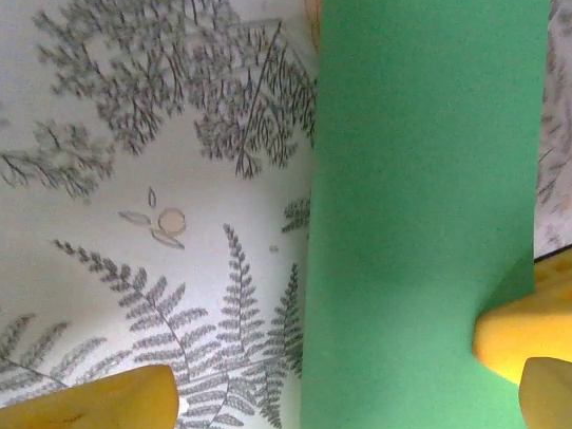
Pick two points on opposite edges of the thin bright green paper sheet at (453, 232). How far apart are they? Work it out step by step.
Physical size ≈ 6.6 cm
Edge pixels: (311, 226), (532, 236)
Size in pixels = √((532 - 311)² + (236 - 226)²) = 221 px
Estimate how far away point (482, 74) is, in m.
0.112
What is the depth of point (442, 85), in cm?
11.0
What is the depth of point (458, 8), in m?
0.107
